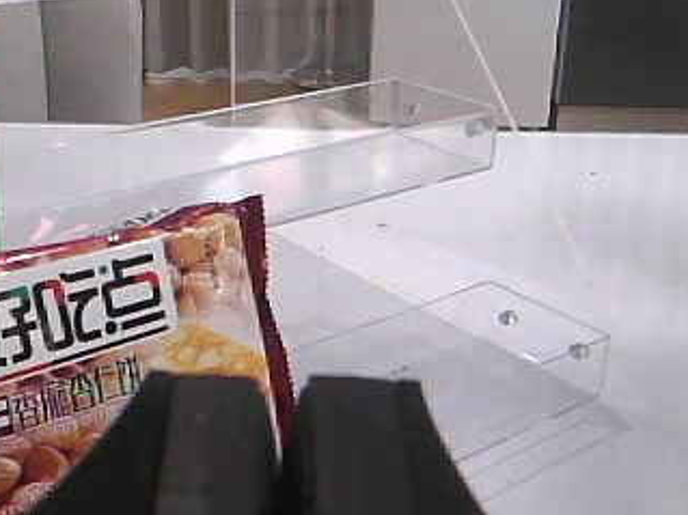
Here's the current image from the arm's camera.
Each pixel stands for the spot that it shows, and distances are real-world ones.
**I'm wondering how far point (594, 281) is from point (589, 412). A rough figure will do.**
It comes to 16 cm.

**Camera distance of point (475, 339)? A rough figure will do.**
58 cm.

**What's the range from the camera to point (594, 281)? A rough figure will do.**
Somewhere near 65 cm.

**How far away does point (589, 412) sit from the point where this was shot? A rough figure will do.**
About 51 cm.

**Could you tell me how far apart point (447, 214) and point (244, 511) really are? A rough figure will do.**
Around 67 cm, point to point.

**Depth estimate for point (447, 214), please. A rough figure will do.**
About 75 cm.

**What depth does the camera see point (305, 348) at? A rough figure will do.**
About 56 cm from the camera.

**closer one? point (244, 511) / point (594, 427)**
That would be point (244, 511).

